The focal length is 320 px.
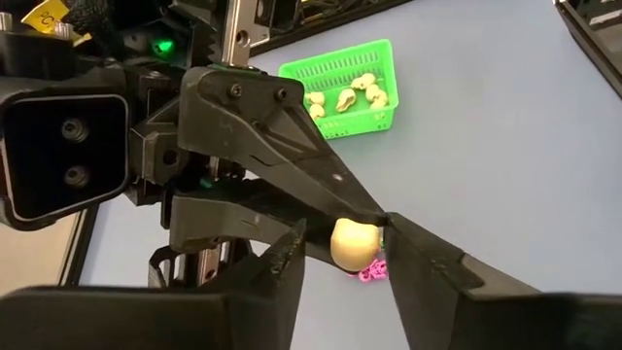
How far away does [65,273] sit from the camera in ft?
1.51

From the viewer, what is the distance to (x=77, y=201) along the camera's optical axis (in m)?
0.12

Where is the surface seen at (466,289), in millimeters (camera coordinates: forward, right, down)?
(62, 30, 22)

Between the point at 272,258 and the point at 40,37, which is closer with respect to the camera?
the point at 272,258

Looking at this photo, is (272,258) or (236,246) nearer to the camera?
(272,258)

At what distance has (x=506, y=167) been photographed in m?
0.33

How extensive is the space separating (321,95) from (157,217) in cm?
30.1

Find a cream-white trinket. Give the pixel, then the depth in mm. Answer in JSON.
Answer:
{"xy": [352, 246], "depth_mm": 96}

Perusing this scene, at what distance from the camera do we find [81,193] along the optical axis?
0.401ft

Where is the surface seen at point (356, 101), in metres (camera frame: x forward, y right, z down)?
(0.436, 0.059, -0.106)

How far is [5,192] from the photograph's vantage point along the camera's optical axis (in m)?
0.10

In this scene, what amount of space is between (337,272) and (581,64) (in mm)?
367

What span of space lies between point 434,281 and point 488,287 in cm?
1.4

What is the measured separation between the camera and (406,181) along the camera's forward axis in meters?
0.36

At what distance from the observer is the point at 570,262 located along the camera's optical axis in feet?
0.91

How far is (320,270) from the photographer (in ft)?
1.14

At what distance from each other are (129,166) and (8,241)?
64.2cm

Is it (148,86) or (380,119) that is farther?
(380,119)
